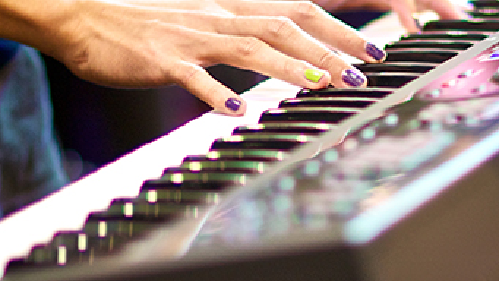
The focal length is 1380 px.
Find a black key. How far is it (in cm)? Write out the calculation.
Location: (195, 180)
Edge pixels: (141, 186), (246, 177)
Size in pixels = √((246 − 141)² + (186 − 177)²) = 105 px
Physical size ≈ 7.5 cm
Depth = focal length × physical size / size in pixels = 1380 × 7.5 / 105 = 98.6 cm
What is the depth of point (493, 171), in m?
0.91
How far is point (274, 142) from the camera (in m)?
1.04
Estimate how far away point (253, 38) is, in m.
1.19
